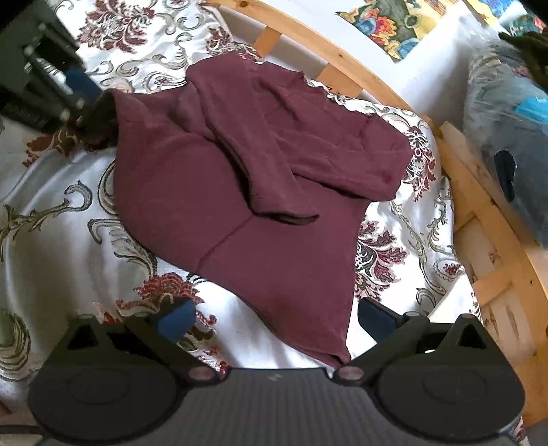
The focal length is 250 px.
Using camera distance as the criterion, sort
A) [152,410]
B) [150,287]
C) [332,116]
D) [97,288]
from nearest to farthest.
[152,410], [97,288], [150,287], [332,116]

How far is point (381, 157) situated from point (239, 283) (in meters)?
0.373

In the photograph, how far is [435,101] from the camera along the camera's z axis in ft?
2.017

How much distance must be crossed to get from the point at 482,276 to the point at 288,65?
2.254ft

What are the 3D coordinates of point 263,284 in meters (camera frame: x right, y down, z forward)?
(-0.011, 0.037, 0.205)

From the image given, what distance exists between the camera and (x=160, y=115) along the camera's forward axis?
10.46 inches

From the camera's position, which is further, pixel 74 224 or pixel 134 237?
pixel 134 237

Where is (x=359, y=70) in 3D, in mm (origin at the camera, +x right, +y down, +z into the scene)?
(217, -442, 538)

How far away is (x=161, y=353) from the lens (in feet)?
0.205

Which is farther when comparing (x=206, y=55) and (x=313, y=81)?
(x=313, y=81)

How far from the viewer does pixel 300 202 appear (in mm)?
292

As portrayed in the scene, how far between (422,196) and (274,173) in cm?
35.5

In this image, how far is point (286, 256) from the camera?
244 millimetres

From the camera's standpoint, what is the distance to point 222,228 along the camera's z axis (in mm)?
226

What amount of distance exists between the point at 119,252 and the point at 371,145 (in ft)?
1.516

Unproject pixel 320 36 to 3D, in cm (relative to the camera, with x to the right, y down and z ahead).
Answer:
(10.7, -50.8, 48.4)

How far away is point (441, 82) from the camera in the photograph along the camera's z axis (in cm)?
56.2

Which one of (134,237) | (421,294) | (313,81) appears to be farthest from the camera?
(313,81)

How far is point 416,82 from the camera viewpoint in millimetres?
586

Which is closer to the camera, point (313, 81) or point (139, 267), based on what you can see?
point (139, 267)

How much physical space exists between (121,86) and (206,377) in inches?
15.53

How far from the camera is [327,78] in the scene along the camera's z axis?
1.860ft

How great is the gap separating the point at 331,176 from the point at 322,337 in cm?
25.0
